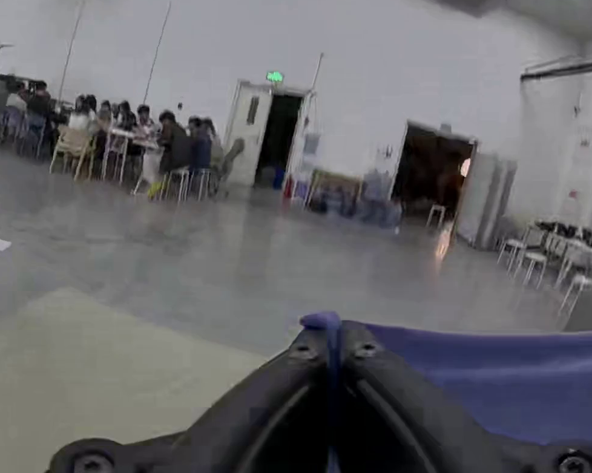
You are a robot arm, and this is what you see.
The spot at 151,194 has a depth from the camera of 174 in.
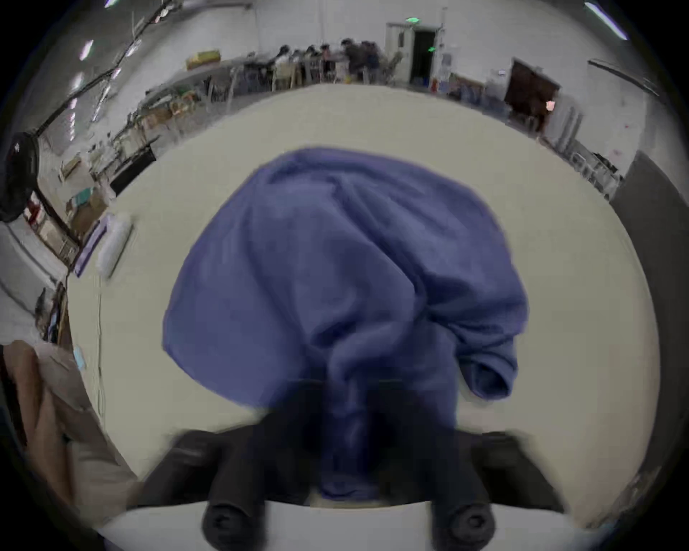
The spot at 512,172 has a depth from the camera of 11 in.
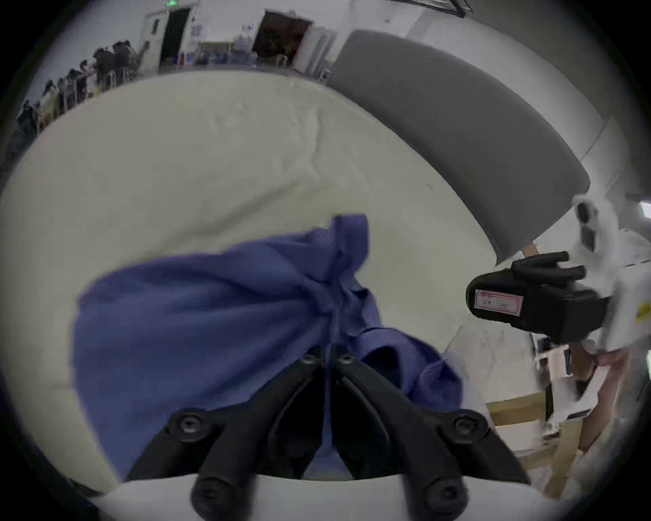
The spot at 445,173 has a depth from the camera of 24 in.
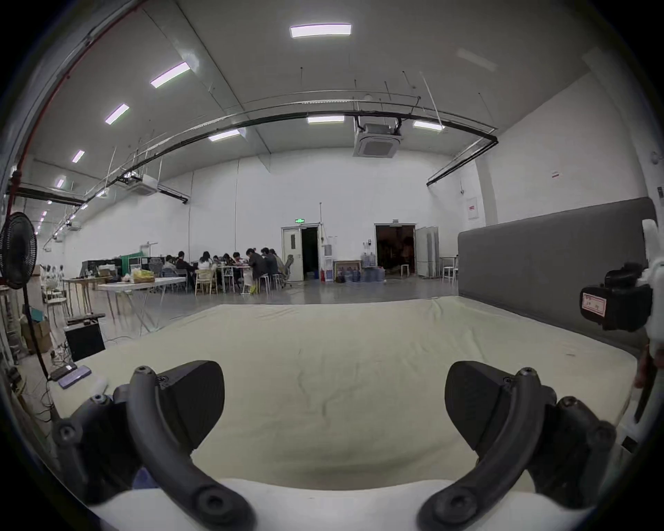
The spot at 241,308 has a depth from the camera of 52 in.
